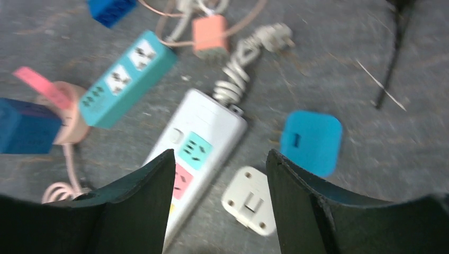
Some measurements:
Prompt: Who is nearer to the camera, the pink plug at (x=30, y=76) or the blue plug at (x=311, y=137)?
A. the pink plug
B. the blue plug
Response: B

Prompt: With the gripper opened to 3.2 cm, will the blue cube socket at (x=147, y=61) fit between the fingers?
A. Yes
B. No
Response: B

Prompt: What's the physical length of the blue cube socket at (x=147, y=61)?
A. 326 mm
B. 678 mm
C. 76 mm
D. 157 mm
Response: D

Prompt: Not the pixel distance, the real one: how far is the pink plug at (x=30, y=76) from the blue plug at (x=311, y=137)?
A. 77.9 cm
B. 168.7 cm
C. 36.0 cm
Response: C

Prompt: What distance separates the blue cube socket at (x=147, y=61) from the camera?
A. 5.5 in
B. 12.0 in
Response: B

